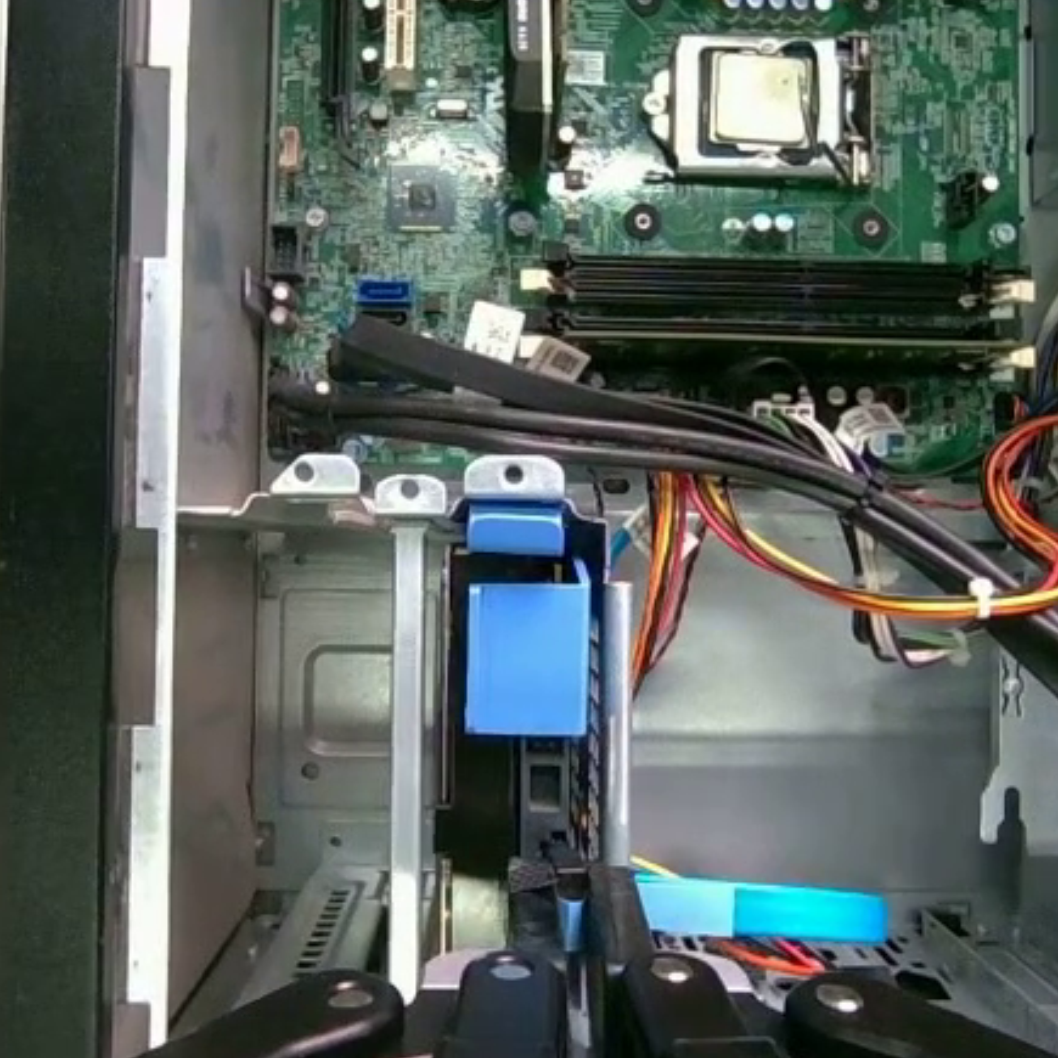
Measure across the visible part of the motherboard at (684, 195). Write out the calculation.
Real size ≈ 24.6 cm
Endpoints: (273, 195), (1020, 195)
Apparent size = 1020 - 273 = 747 px
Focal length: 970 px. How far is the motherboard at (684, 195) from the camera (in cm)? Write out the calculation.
Depth = focal length · real size / apparent size = 970 · 24.6 / 747 = 31.9 cm
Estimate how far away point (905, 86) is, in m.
0.317
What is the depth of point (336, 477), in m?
0.165
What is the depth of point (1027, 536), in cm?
26.3
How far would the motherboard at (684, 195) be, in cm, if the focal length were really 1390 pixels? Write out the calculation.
Depth = focal length · real size / apparent size = 1390 · 24.6 / 747 = 45.8 cm
